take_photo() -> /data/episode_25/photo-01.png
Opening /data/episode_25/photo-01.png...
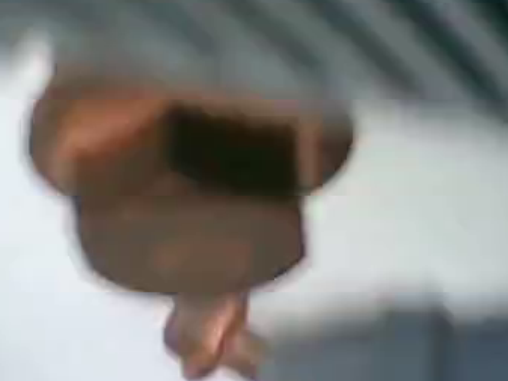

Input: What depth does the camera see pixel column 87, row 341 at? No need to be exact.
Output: Around 0.24 m.
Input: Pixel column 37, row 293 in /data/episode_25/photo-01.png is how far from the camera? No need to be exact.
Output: About 0.24 m.
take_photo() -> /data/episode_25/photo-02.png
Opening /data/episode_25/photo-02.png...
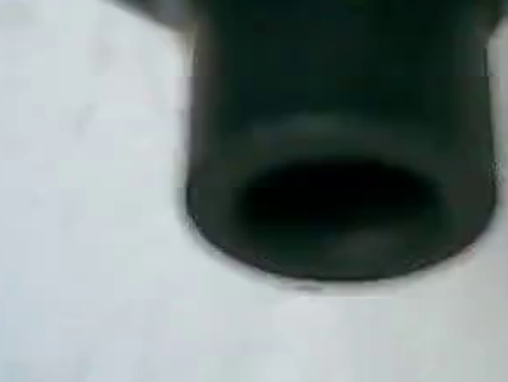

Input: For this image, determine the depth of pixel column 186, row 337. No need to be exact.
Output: About 0.25 m.
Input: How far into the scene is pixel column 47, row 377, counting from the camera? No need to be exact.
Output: Approximately 0.26 m.
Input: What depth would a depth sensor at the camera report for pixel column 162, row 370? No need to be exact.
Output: Depth: 0.25 m.
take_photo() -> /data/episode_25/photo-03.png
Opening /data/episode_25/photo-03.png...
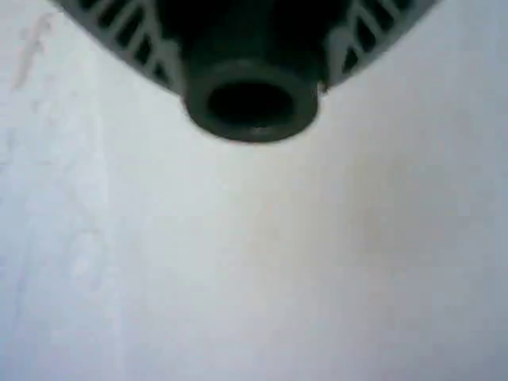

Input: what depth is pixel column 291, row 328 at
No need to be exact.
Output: Pixel column 291, row 328 sits about 0.28 m away.
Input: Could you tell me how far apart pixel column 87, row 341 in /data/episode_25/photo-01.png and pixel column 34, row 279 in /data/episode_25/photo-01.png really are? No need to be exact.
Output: Just about 0.03 m.
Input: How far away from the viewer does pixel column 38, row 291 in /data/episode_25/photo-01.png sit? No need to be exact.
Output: Maybe 0.24 m.
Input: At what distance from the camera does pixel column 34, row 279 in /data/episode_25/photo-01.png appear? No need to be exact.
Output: Approximately 0.24 m.
